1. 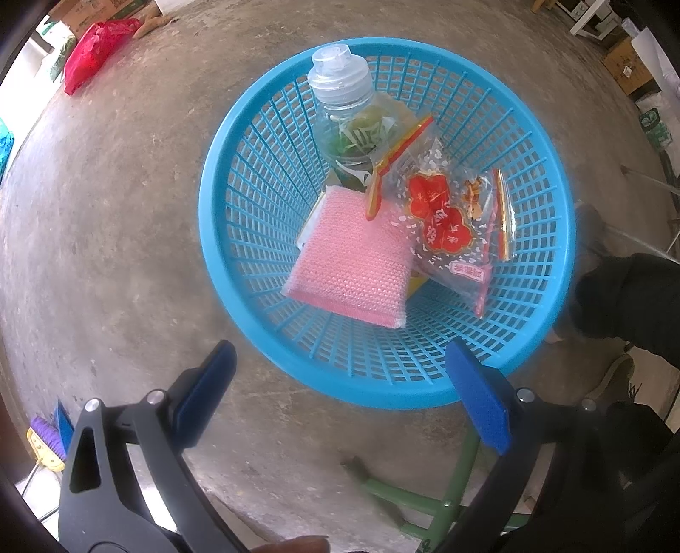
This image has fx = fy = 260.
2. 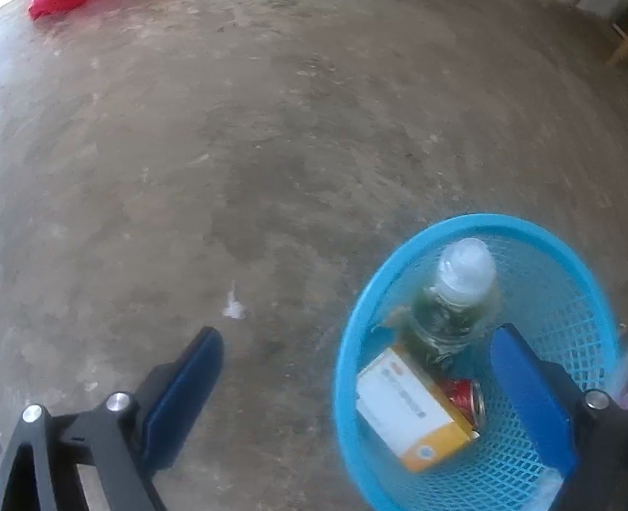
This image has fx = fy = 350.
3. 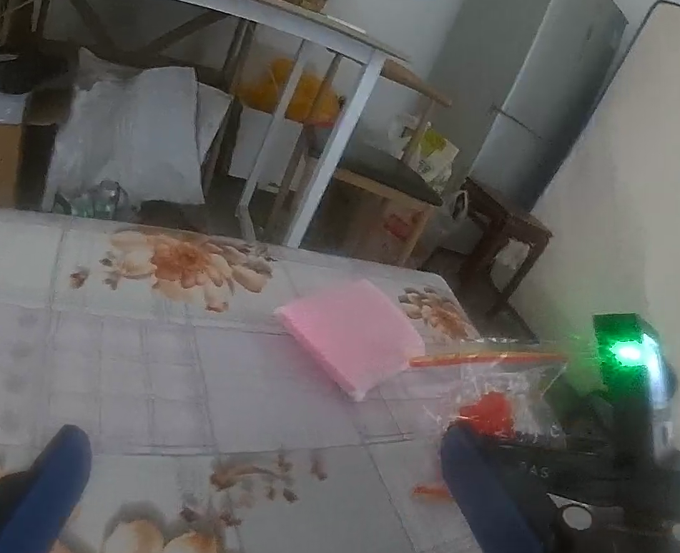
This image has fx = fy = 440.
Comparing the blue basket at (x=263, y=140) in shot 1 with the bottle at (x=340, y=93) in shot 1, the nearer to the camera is the bottle.
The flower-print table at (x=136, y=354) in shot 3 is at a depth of 9.3 inches.
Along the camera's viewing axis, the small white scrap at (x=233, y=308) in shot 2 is 16.1 inches out.
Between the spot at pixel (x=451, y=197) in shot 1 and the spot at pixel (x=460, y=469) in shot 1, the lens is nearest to the spot at pixel (x=451, y=197) in shot 1.
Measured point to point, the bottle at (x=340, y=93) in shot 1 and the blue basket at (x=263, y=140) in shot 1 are 2.4 inches apart.
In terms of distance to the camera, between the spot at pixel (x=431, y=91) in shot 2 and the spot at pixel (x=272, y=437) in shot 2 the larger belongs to the spot at pixel (x=431, y=91) in shot 2.
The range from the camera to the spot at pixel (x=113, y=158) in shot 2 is 17.7 inches.
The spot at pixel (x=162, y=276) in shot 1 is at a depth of 13.6 inches.
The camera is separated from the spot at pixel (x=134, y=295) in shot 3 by 10.9 inches.
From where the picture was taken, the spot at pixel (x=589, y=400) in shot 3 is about 49.7 inches away.
